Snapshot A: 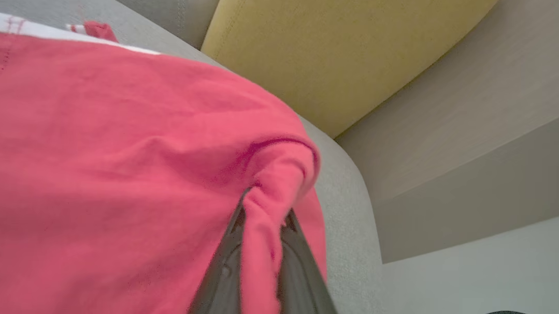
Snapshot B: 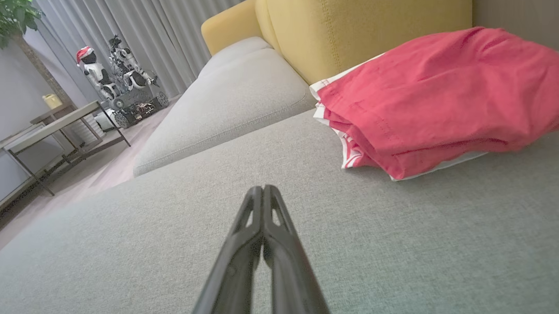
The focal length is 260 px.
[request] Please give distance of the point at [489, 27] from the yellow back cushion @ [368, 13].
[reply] 24.5 cm
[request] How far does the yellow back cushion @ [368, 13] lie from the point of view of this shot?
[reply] 50.5 cm
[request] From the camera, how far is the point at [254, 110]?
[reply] 65.3 cm
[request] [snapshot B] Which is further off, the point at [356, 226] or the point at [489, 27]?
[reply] the point at [489, 27]
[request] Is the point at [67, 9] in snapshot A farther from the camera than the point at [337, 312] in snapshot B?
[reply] yes
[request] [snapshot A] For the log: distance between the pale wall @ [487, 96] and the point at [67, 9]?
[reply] 47.2 cm
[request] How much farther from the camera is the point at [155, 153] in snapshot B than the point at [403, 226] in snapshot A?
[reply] 23.5 cm
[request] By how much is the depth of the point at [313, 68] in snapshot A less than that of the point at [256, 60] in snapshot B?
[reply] 78.4 cm
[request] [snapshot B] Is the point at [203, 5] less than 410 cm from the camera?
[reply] yes
